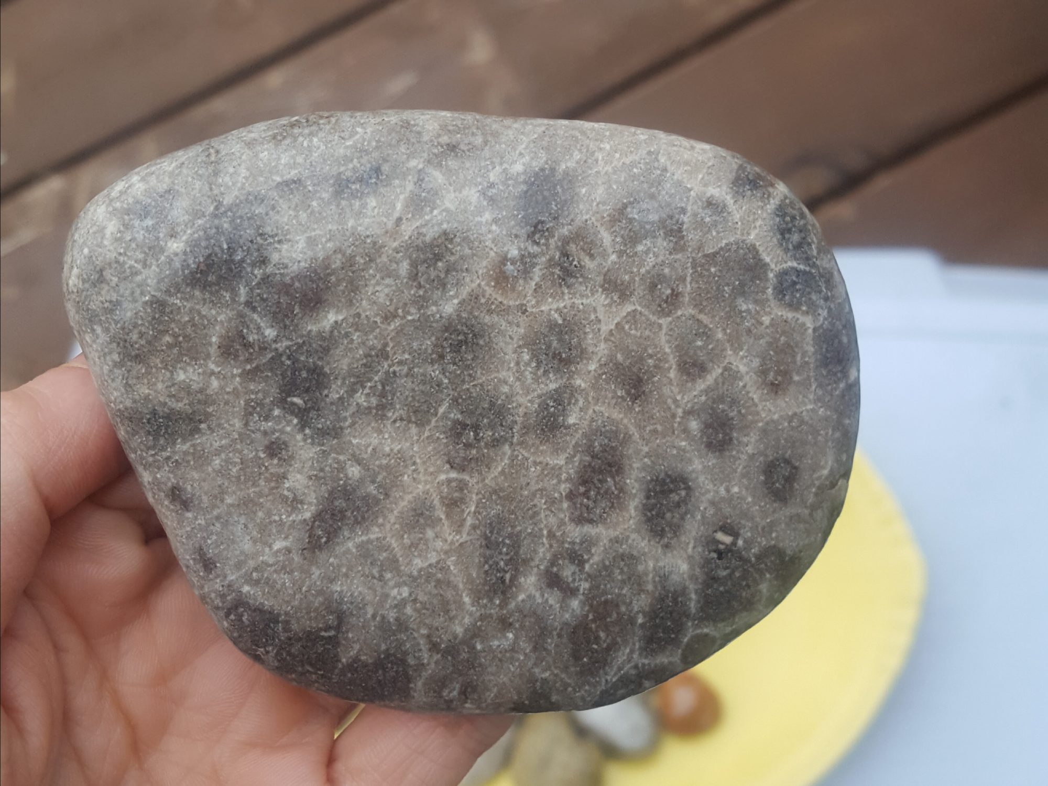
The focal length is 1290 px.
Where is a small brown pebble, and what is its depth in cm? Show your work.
Position in the image: (687, 704)
Edge pixels: (659, 686), (714, 723)
Span in the image = √((714 - 659)² + (723 - 686)²) = 66 px
Actual span ≈ 1.7 cm
Distance from the camera = focal length × actual span / span in the image = 1290 × 1.7 / 66 = 33.2 cm
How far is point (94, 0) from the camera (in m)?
0.348
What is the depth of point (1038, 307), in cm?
33.9
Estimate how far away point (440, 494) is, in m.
0.228
